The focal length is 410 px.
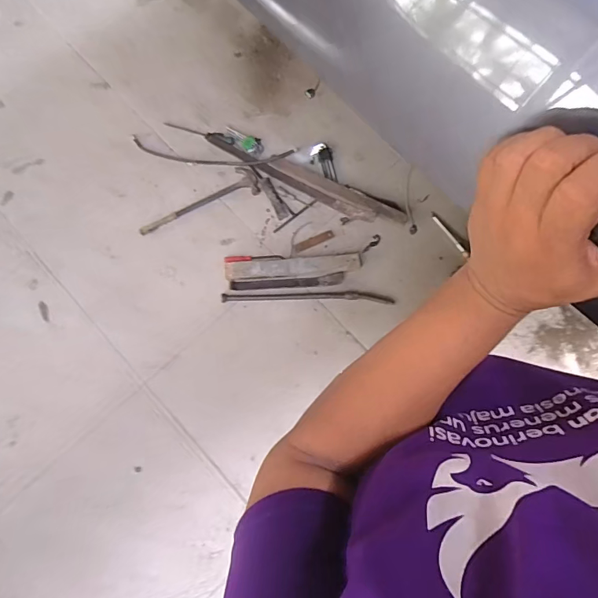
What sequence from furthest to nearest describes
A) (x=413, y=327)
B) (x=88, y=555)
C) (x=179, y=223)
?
(x=179, y=223)
(x=88, y=555)
(x=413, y=327)

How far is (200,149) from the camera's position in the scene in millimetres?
1555

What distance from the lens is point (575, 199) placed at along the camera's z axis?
0.700 feet

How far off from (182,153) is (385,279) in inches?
35.10

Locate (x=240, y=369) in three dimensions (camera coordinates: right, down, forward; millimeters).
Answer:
(-192, 231, 1361)

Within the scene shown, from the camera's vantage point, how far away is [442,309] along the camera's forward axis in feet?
1.040

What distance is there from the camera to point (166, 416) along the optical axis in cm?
130.7

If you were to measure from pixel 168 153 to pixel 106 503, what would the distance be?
119.3 cm

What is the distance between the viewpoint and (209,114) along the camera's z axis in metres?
1.576

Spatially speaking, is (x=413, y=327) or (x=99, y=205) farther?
(x=99, y=205)

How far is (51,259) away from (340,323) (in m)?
1.007

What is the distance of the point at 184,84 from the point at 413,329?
5.390 ft

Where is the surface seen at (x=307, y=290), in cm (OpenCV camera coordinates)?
(2.8, -3.0, 139.5)

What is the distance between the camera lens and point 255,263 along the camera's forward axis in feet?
4.625

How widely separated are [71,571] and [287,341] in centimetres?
86.3

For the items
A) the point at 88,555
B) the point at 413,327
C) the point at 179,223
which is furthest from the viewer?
the point at 179,223

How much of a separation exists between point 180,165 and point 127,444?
97.7 centimetres

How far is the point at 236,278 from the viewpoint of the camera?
1.406 metres

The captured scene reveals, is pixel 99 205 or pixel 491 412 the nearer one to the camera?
pixel 491 412

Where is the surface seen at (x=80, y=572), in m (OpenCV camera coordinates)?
(-0.595, 0.745, 1.143)

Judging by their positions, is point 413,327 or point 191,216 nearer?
point 413,327

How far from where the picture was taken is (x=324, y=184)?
4.904 feet

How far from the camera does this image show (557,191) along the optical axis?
221 mm
